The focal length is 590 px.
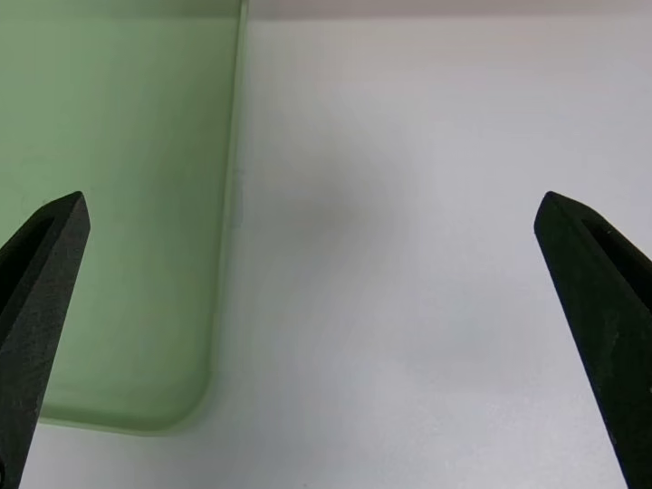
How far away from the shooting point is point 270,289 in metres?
0.304

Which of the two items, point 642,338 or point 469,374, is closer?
point 642,338

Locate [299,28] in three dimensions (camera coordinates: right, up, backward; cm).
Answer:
(-1.5, 11.8, -32.1)

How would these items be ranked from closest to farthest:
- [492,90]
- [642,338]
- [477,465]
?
[642,338], [477,465], [492,90]

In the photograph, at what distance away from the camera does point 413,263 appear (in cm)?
30.2

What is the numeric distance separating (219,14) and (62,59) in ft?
0.315

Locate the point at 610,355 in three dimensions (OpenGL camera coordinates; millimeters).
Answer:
(42, -17, -93)

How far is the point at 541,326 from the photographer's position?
0.295 metres

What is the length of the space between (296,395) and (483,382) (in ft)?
0.296

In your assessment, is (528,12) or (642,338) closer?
(642,338)

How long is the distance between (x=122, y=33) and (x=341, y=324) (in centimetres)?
20.6

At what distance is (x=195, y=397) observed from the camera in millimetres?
298

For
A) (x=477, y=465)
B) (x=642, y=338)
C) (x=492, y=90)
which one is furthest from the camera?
(x=492, y=90)

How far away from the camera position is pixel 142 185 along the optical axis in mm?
314

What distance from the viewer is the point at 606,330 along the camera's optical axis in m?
0.095

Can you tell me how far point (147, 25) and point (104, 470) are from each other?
0.246m

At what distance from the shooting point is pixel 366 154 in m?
0.310

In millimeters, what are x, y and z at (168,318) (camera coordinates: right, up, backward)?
(-84, -39, -304)

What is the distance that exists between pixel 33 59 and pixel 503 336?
30.1 cm

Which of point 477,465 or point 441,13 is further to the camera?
point 441,13

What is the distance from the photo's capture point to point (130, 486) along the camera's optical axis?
29.5 cm

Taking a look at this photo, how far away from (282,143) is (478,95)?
10.4 centimetres

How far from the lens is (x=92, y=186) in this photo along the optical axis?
0.315 metres
